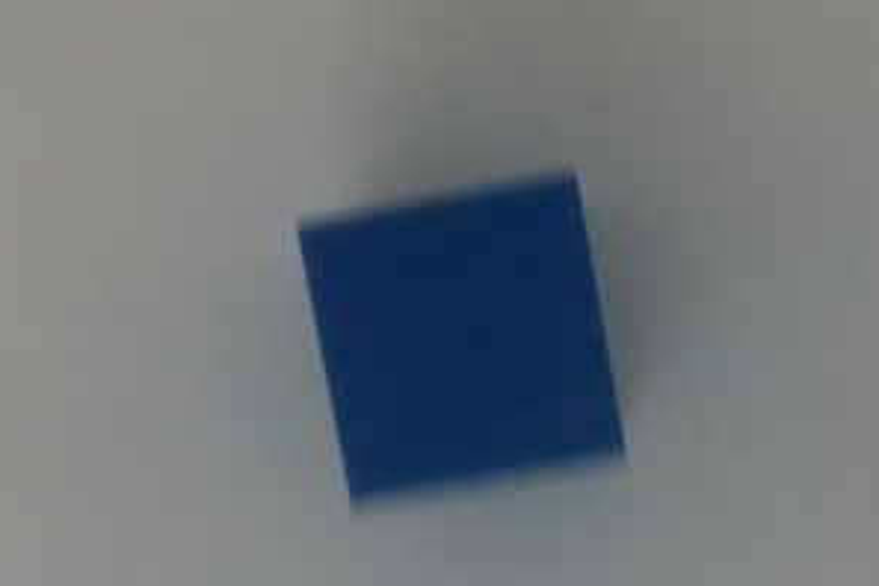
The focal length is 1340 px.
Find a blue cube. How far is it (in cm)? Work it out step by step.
Position in the image: (451, 276)
Edges: (326, 363), (600, 312)
Apparent size = √((600 - 326)² + (363 - 312)²) = 279 px
Real size ≈ 4.9 cm
Depth = focal length × real size / apparent size = 1340 × 4.9 / 279 = 23.5 cm
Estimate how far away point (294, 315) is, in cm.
28.8
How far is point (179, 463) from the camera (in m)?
0.290
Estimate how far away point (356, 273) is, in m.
0.235
